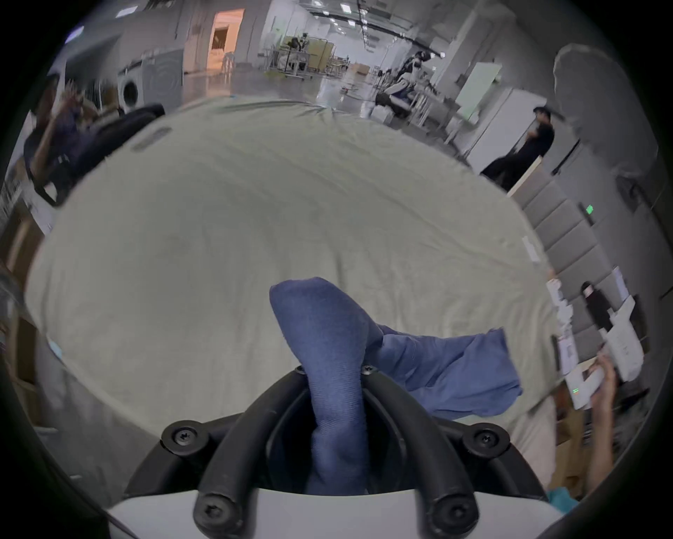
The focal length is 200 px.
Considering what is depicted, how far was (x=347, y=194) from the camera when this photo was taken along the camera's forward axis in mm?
404

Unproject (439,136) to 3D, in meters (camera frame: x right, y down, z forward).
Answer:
(2.060, -2.689, 3.091)

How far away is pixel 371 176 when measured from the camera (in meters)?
0.47

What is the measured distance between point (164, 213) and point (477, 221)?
0.82m

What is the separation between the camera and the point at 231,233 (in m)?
0.28

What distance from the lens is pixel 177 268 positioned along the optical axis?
232mm

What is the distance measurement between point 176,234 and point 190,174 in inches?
7.20

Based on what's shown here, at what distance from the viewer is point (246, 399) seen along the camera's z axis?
0.600 ft

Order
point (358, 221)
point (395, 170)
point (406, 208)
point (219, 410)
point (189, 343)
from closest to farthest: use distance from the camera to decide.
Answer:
point (219, 410)
point (189, 343)
point (358, 221)
point (406, 208)
point (395, 170)

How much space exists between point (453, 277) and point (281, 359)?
1.144 ft

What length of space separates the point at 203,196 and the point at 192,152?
22.4cm

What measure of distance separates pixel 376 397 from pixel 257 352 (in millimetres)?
187

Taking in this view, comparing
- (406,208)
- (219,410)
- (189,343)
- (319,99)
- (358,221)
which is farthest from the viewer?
(319,99)

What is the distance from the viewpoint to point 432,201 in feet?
1.63

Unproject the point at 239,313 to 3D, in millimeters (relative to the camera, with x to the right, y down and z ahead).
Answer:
(-123, 54, 230)

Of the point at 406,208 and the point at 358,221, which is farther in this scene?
the point at 406,208

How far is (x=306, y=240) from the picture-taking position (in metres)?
0.32

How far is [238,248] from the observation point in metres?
0.28

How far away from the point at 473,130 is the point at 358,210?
4.11 meters

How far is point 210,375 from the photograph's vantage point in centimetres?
18.3

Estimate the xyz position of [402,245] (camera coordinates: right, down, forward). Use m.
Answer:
(0.125, -0.048, 0.367)

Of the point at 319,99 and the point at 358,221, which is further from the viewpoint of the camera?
the point at 319,99
